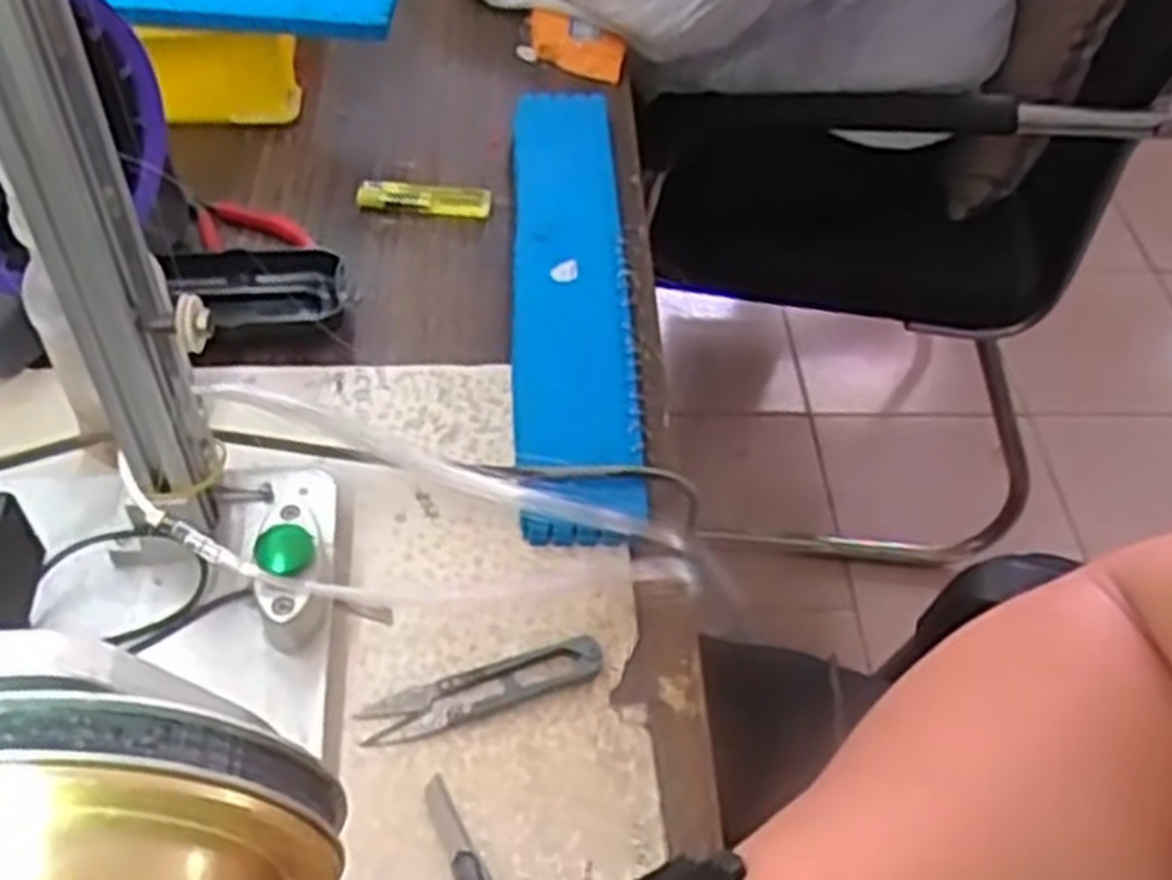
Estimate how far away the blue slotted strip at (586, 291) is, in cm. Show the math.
Opposite edges: (561, 94), (583, 544)
Real size ≈ 24.7 cm
Apparent size = √((583 - 561)² + (544 - 94)²) = 451 px
Focal length ≈ 1110 px
Depth = focal length × real size / apparent size = 1110 × 24.7 / 451 = 60.8 cm
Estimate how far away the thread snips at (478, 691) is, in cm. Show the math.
Opposite edges: (354, 719), (600, 644)
Real size ≈ 10.7 cm
Apparent size = √((600 - 354)² + (719 - 644)²) = 257 px
Depth = focal length × real size / apparent size = 1110 × 10.7 / 257 = 46.2 cm
